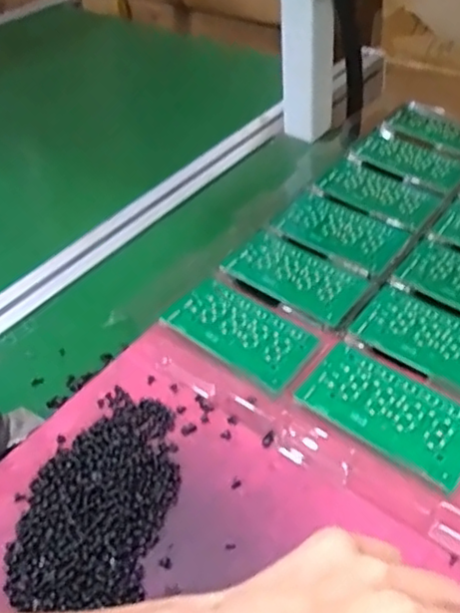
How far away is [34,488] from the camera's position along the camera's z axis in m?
0.395

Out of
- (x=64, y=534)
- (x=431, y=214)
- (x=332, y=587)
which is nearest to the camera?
(x=332, y=587)

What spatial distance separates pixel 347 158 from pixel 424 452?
1.028 feet

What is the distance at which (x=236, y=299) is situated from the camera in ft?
1.582

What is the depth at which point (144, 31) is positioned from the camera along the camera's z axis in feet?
3.809

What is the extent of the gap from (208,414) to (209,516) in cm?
6.7

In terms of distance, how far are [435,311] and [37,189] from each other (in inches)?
37.13

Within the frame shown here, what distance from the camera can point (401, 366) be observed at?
43.2 cm

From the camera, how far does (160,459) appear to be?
0.404 meters

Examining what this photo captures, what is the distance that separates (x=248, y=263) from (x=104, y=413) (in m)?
0.162

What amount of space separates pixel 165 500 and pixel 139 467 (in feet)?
0.086

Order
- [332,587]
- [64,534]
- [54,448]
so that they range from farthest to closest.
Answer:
[54,448] → [64,534] → [332,587]

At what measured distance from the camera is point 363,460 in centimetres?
38.3

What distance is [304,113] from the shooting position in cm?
64.6

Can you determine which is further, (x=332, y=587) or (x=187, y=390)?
(x=187, y=390)

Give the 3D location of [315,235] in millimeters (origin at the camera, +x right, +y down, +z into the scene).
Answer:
(73, -61, 532)

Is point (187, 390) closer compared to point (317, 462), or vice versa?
point (317, 462)

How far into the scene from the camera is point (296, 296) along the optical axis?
48.0 centimetres

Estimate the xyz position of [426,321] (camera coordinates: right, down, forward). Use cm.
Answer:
(14.1, 0.9, 45.6)

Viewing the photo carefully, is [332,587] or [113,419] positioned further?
[113,419]

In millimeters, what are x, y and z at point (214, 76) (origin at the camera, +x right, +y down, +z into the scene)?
(-35, -500, 1310)

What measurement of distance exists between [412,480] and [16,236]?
3.361 feet

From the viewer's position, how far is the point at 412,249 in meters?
0.512
